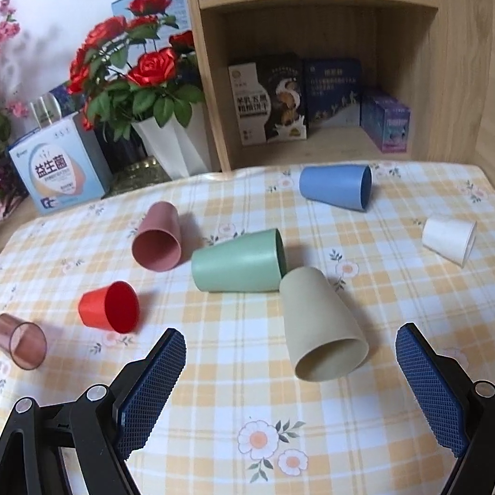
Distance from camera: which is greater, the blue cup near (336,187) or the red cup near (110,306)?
blue cup

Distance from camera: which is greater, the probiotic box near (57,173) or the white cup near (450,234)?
probiotic box

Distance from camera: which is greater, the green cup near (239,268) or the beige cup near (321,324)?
green cup

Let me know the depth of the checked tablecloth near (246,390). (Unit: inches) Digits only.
11

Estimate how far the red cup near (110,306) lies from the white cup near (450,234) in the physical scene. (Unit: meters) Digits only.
0.43

